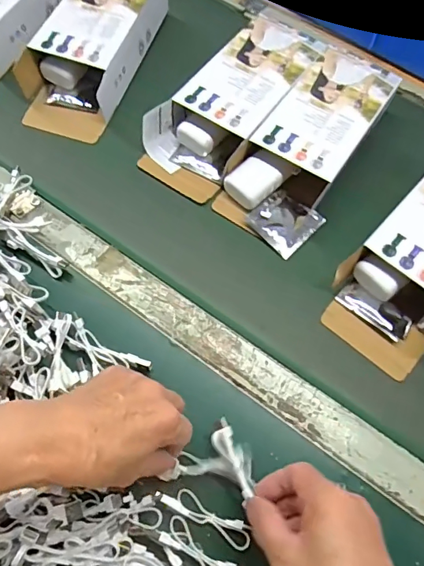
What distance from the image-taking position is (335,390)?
0.402 m

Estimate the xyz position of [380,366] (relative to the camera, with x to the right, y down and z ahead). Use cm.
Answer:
(15.6, 7.8, 41.7)

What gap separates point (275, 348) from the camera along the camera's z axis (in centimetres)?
41.9

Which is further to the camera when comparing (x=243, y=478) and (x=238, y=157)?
(x=238, y=157)

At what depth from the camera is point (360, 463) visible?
37.6 centimetres

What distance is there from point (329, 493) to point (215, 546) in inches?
4.50

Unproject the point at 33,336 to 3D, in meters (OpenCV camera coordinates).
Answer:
(-0.156, 0.047, 0.393)

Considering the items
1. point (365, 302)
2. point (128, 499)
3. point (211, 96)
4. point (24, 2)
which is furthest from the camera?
point (24, 2)

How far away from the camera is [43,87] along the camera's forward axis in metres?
0.543

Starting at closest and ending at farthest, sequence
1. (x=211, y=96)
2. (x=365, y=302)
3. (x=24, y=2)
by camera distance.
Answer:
(x=365, y=302), (x=211, y=96), (x=24, y=2)

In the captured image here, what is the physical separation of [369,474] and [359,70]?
1.424 feet

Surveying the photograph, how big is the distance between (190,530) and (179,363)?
0.131 meters

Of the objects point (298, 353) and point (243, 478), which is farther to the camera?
point (298, 353)

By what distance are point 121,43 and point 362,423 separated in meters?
0.479

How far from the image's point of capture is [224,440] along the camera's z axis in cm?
34.1

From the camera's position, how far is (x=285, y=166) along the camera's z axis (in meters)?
0.494

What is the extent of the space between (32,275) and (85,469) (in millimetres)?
214

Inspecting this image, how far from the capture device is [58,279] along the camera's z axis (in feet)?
1.399

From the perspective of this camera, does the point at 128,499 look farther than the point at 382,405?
No

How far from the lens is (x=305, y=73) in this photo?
0.515m

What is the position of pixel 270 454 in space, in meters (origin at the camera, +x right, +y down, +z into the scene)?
(0.048, 0.142, 0.373)

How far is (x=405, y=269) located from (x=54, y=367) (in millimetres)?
323

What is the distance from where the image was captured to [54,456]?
0.836 feet
